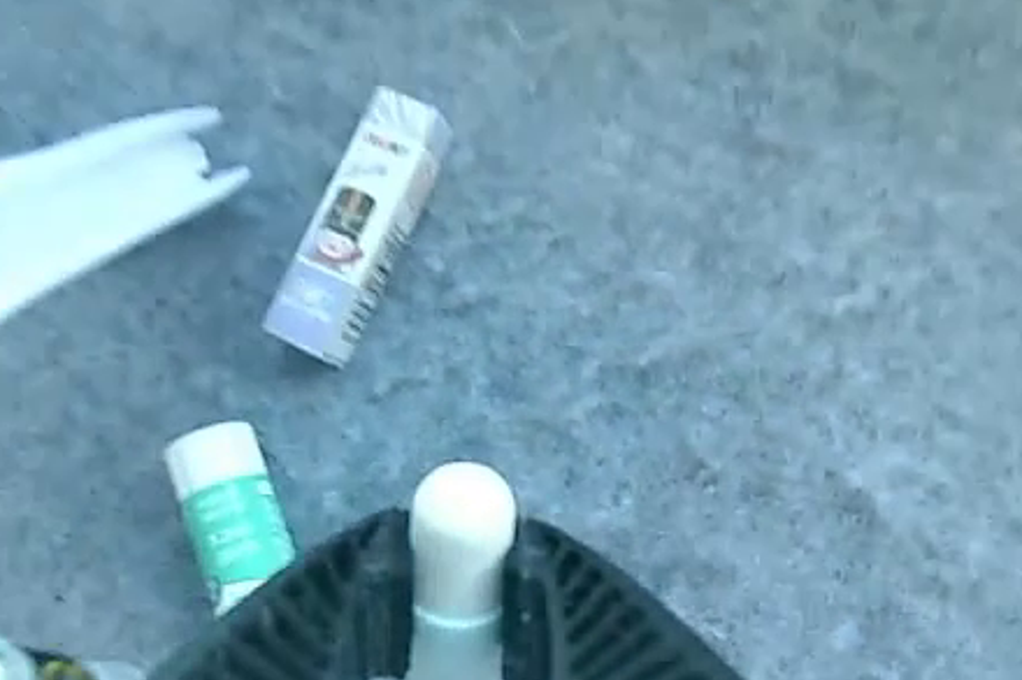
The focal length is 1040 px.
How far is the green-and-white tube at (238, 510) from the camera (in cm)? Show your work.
Real span ≈ 2.0 cm
Edges: (187, 529), (277, 497)
Span in the image = √((277 − 187)² + (529 − 497)²) = 96 px
Distance = focal length × real span / span in the image = 1040 × 2.0 / 96 = 21.7 cm
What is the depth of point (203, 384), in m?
0.25
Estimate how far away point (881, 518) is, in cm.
21.5
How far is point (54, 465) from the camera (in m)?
0.25
